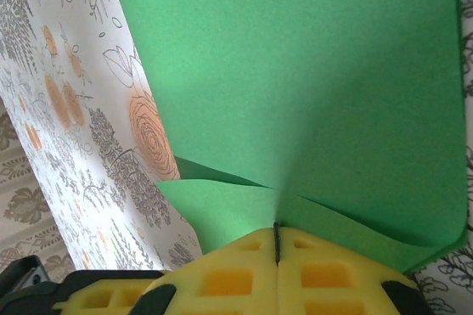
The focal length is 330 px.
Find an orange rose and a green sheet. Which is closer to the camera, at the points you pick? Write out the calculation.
Orange rose: at (148, 130), depth ≈ 13.6 cm
Green sheet: at (295, 35), depth ≈ 6.7 cm
Depths: 6.7 < 13.6
Closer to the camera: green sheet
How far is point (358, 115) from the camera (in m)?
0.063
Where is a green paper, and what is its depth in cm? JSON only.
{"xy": [240, 210], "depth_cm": 10.3}
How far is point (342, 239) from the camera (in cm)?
7.6
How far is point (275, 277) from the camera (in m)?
0.065
